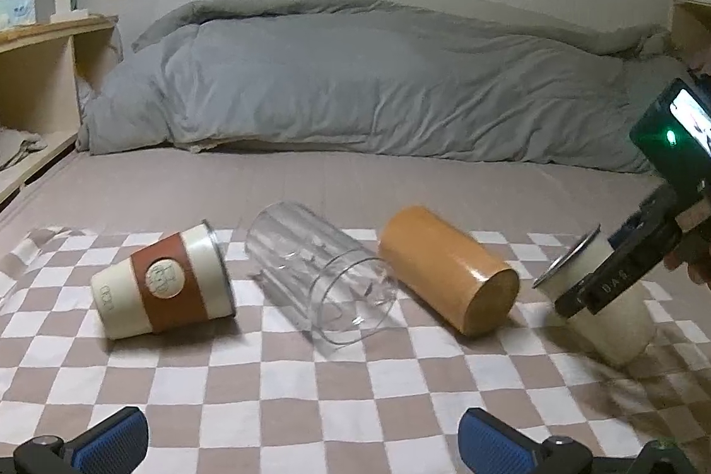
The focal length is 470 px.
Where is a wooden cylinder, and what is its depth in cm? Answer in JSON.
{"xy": [470, 286], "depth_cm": 34.9}
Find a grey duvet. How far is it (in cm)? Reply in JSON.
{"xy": [323, 72], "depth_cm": 98.7}
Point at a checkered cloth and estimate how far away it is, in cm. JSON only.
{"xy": [277, 435], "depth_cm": 29.5}
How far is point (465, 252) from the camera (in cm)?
36.9
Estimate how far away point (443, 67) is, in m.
1.039
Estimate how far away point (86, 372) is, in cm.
33.2
